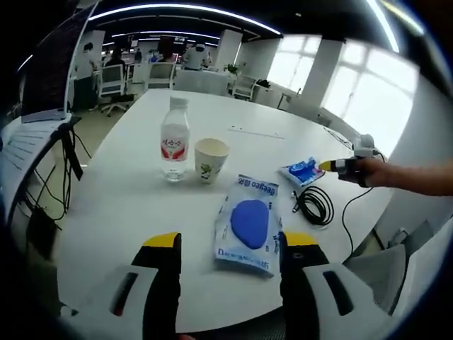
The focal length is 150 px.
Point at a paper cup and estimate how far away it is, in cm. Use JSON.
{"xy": [214, 157], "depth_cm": 27.9}
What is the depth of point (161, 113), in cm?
55.3
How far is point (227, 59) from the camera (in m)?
4.41
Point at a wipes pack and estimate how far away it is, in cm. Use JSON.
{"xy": [249, 221], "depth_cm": 26.5}
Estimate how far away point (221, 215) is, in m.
0.26
